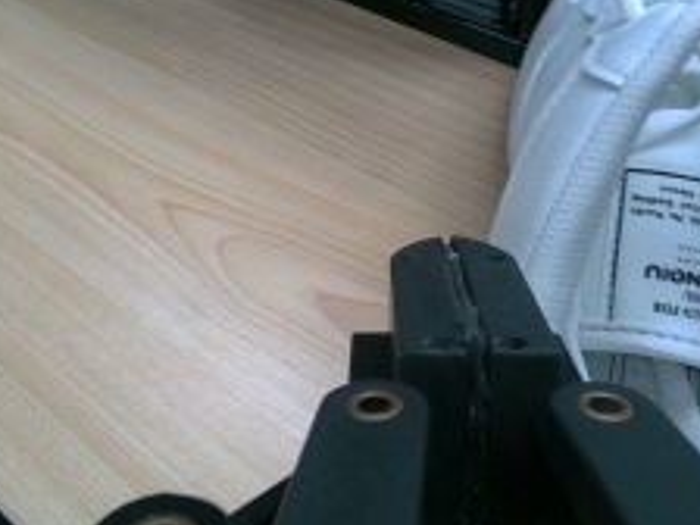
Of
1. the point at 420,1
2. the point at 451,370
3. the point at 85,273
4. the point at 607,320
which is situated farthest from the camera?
the point at 420,1

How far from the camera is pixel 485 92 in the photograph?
11.16 inches

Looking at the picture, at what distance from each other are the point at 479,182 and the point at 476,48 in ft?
0.273

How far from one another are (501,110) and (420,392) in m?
0.222

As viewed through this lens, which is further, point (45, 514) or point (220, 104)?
point (220, 104)

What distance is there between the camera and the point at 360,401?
0.073m

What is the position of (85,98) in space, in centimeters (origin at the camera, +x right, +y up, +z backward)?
(-11.3, 7.1, -29.6)

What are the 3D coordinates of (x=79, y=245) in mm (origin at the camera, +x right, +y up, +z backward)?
(-94, 6, -242)

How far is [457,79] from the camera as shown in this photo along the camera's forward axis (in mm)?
290

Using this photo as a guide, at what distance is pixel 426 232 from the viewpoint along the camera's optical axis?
23.6 centimetres

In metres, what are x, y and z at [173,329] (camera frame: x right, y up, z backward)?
(-0.055, -0.021, -0.217)

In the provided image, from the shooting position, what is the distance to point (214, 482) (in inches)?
7.26

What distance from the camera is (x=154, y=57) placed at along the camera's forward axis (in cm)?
31.3

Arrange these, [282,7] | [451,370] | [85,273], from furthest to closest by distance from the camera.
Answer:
[282,7] → [85,273] → [451,370]

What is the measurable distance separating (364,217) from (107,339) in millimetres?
94

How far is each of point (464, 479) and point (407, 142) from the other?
20.1 cm

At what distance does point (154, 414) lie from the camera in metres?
0.199

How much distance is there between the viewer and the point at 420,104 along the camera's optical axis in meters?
0.281

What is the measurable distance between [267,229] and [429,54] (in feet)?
0.399

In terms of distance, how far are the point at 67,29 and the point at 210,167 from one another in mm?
131

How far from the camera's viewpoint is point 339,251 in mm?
233

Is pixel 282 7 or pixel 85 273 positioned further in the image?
pixel 282 7

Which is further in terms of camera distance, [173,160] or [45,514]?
[173,160]
